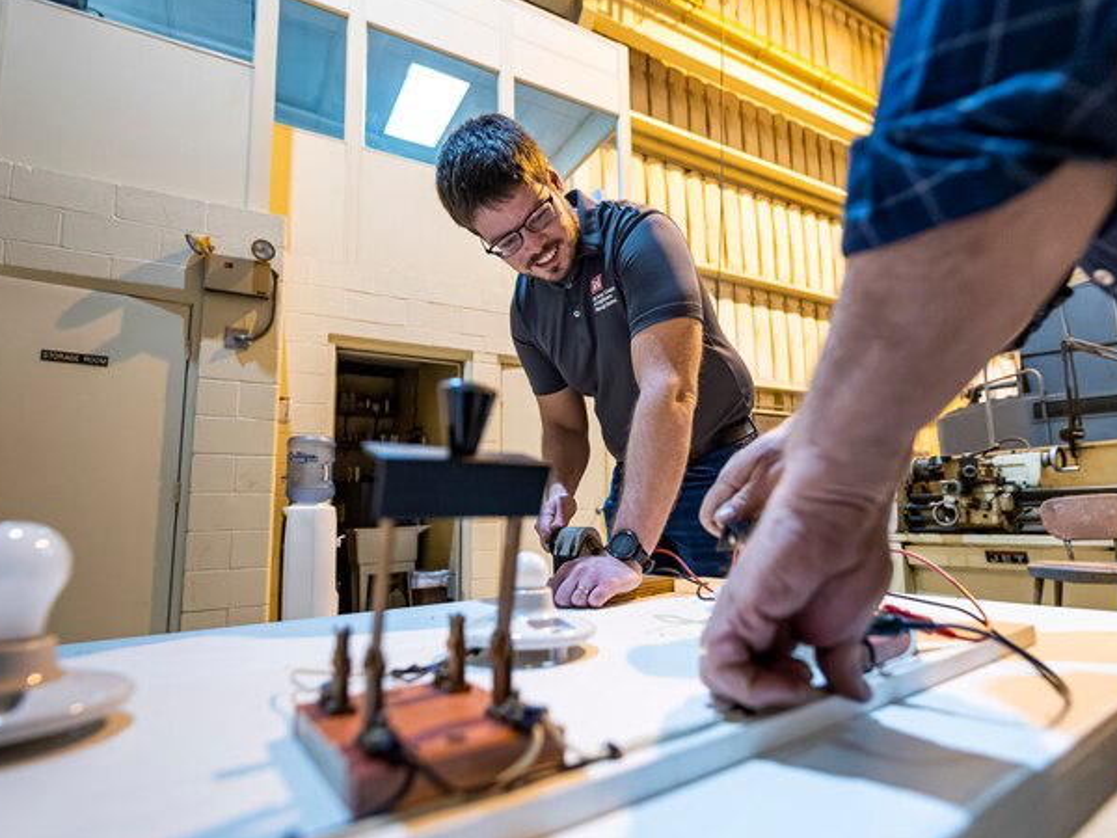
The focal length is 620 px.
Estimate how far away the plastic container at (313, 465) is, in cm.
160.6
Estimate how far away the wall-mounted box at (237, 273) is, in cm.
241.4
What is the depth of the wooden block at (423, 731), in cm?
32.3
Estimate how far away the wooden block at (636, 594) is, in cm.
103.0
